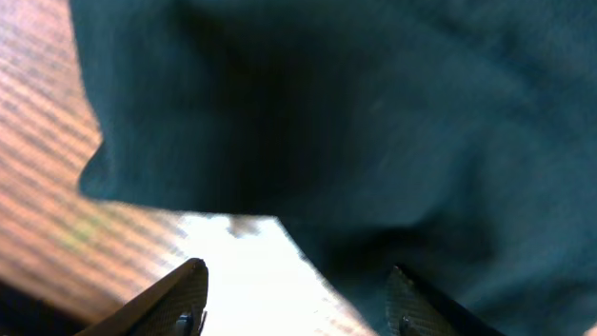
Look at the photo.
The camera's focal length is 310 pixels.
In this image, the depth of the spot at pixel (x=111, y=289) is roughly 122 millimetres.
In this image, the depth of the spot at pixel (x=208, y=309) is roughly 120 millimetres.
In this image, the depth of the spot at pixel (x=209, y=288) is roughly 117 millimetres.
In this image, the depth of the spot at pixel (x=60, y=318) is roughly 128 millimetres.
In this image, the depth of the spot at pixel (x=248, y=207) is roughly 90 millimetres.
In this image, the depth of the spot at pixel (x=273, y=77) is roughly 83 millimetres.
